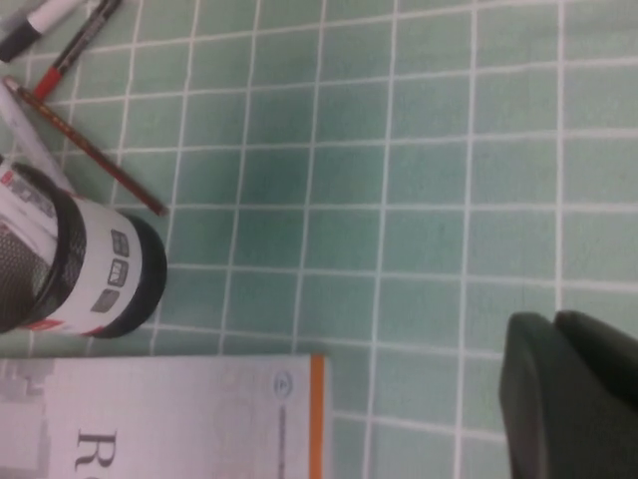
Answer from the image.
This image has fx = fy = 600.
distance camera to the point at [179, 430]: 0.347 m
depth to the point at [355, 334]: 0.341 m
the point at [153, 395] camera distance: 0.358 m
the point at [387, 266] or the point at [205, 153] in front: The point at [387, 266]
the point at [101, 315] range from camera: 0.351 m
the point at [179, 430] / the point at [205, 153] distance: 0.176 m
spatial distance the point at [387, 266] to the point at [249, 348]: 0.096 m
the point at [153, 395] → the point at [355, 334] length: 0.126 m
